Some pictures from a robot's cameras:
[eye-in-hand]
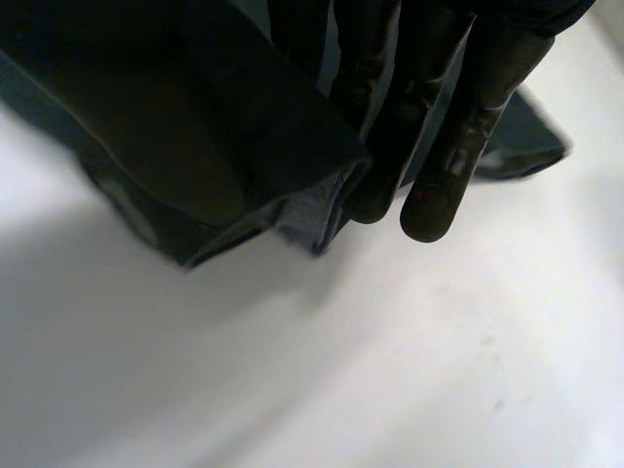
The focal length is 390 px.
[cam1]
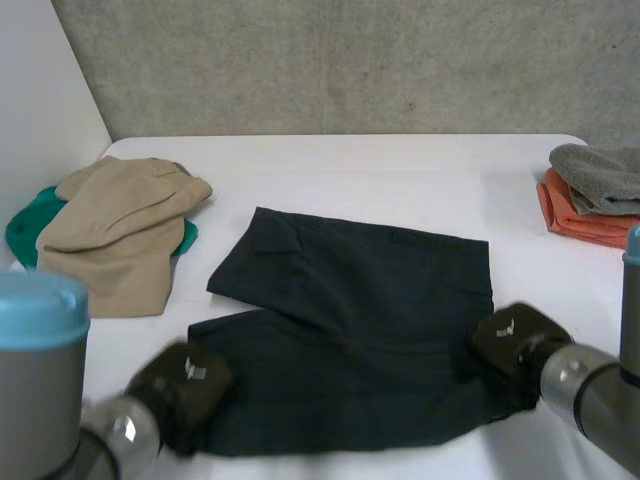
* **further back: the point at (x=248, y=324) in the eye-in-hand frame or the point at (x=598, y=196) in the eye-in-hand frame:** The point at (x=598, y=196) in the eye-in-hand frame.
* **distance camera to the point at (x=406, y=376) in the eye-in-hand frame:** 190 mm.
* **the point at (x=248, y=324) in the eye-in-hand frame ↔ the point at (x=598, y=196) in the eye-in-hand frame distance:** 372 mm.
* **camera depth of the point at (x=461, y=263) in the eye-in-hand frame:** 239 mm.
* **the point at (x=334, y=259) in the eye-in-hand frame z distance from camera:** 195 mm.
